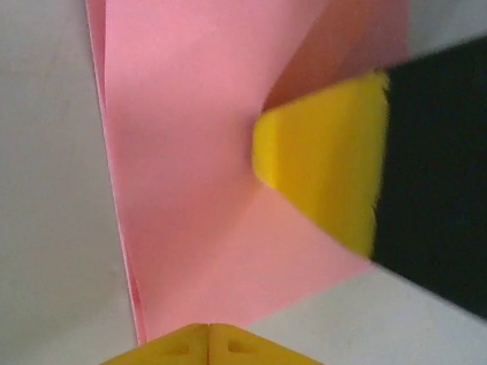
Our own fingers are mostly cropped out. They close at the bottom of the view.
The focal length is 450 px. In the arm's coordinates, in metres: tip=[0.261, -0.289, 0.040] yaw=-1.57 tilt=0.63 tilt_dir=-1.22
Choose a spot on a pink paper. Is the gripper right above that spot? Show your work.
Pink paper: pixel (229, 8)
Where the gripper would land: (161, 308)
Gap right in the picture ≈ 0.019 m
Gap up in the picture ≈ 0.069 m
Picture right, in the arm's axes = (cos(yaw), sin(yaw)) = (cos(-1.57), sin(-1.57)) = (0.001, -1.000)
Picture up, in the arm's axes = (-sin(yaw), cos(yaw)) = (1.000, 0.001)
Move = gap right × picture right + gap up × picture up = 0.019 × (0.001, -1.000) + 0.069 × (1.000, 0.001) = (0.069, -0.019) m
New position = tip + move = (0.261, -0.289) + (0.069, -0.019) = (0.330, -0.308) m
Distance to move = √(0.069² + (-0.019)²) = 0.072 m
Lined up (within 0.02 m)? 0.072 ≥ 0.02, so no
